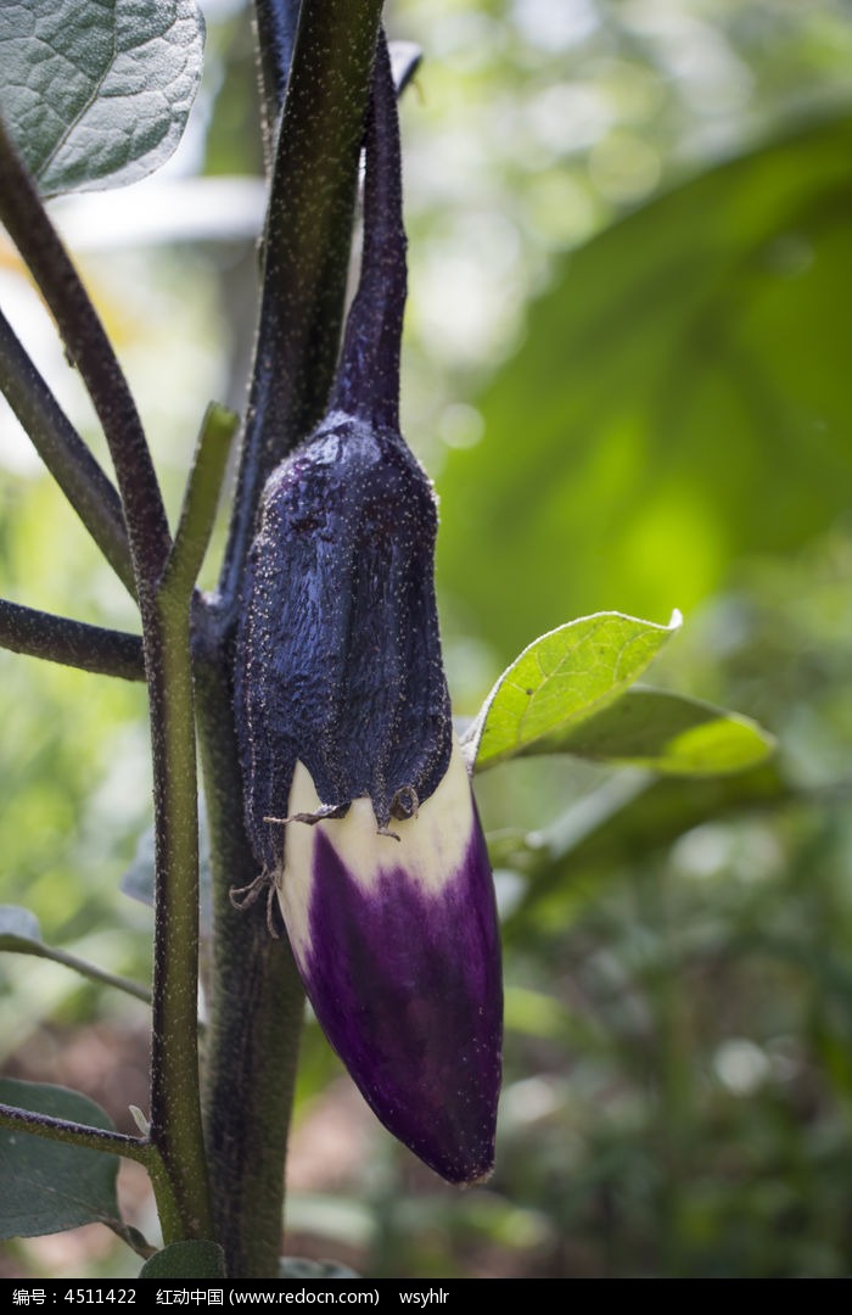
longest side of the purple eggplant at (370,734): 0.134 m
